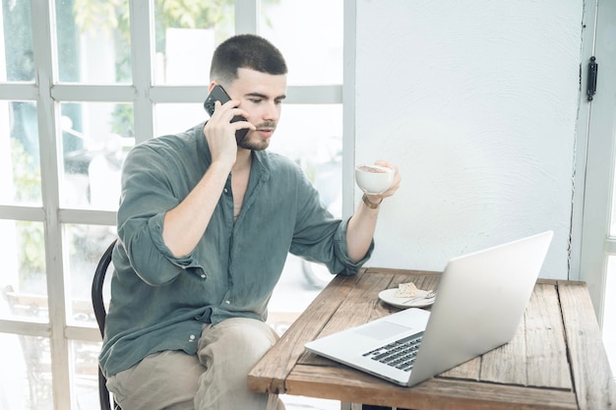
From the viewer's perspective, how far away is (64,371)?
240 cm

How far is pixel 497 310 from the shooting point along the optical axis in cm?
119

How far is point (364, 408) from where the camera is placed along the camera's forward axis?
4.74ft

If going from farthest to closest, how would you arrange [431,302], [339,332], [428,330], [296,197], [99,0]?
[99,0]
[296,197]
[431,302]
[339,332]
[428,330]

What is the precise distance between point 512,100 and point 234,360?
1.05 m

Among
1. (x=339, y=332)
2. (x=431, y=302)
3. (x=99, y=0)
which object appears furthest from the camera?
(x=99, y=0)

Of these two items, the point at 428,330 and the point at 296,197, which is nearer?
the point at 428,330

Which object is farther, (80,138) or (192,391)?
(80,138)

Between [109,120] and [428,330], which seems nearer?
[428,330]

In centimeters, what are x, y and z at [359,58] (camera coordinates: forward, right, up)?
(191, 15, 42)

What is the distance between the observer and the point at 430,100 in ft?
6.16

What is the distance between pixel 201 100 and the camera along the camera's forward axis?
210 centimetres

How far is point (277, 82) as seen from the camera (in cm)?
171

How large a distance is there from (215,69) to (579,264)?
3.69 ft

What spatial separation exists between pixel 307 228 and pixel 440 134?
0.46 metres

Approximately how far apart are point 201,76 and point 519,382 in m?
1.43

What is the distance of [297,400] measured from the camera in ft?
7.43

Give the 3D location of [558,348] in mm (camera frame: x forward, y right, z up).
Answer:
(1264, 471, -270)

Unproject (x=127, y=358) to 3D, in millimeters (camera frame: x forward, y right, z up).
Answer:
(1556, -418, -356)

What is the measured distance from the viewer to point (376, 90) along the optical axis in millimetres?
1913

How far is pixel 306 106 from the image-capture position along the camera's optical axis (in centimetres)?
206

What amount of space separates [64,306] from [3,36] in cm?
95

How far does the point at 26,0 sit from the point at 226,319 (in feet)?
4.48
